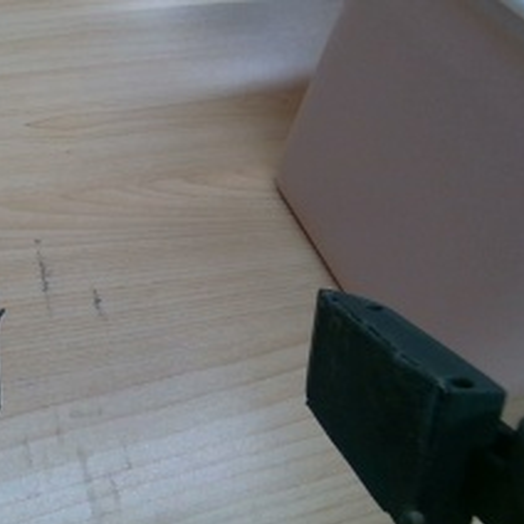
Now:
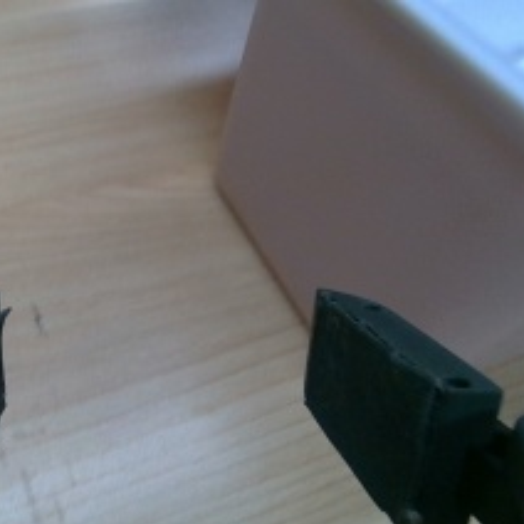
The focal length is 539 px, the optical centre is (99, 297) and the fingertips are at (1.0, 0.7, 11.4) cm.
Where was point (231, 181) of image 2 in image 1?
[291, 183]
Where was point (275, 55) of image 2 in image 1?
[358, 55]
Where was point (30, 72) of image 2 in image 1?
[94, 66]
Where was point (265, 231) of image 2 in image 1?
[327, 233]
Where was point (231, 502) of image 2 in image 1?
[287, 497]
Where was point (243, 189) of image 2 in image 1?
[304, 191]
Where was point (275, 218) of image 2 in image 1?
[339, 220]
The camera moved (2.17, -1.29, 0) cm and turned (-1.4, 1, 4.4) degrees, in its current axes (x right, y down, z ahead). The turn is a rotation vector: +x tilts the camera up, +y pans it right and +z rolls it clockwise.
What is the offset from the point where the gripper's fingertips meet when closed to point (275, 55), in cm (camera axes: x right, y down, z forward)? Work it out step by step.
Match in image 1: (358, 55)
Lens distortion: small
Without the rotation = (358, 55) rotated by (1.4, -1, -4.4) degrees = (330, 22)
Disparity in x = 330 − 275 = 55 px
Pixels from centre = 330 − 99 = 231 px
Depth = (focal length × move right − pixels from centre × move ahead) ÷ disparity = (539 × 2.17 − 231 × 0) ÷ 55 = (1169.63 − 0) ÷ 55 = 1169.63 ÷ 55 = 21.3 cm
Right of the camera = (x − centre x) × depth ÷ focal length = (275 − 99) × 21.3 ÷ 539 = 7.0 cm
Down from the camera = (y − centre y) × depth ÷ focal length = (55 − 297) × 21.3 ÷ 539 = -9.6 cm
Offset = (right, down, depth) − fingertips = (7.0, -9.6, 21.3) − (1.0, 0.7, 11.4) = (6.0, -10.3, 9.9) cm
Between the fingers? no
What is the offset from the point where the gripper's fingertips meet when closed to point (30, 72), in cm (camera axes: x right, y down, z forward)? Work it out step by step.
Match in image 1: (94, 66)
Lens distortion: small
Without the rotation = (94, 66) rotated by (1.4, -1, -4.4) degrees = (66, 52)
Disparity in x = 66 − 30 = 36 px
Pixels from centre = 66 − 99 = -33 px
Depth = (focal length × move right − pixels from centre × move ahead) ÷ disparity = (539 × 2.17 − (-33) × 0) ÷ 36 = (1169.63 − 0) ÷ 36 = 1169.63 ÷ 36 = 32.5 cm
Right of the camera = (x − centre x) × depth ÷ focal length = (30 − 99) × 32.5 ÷ 539 = -4.2 cm
Down from the camera = (y − centre y) × depth ÷ focal length = (72 − 297) × 32.5 ÷ 539 = -13.6 cm
Offset = (right, down, depth) − fingertips = (-4.2, -13.6, 32.5) − (1.0, 0.7, 11.4) = (-5.2, -14.3, 21.1) cm
Between the fingers? no
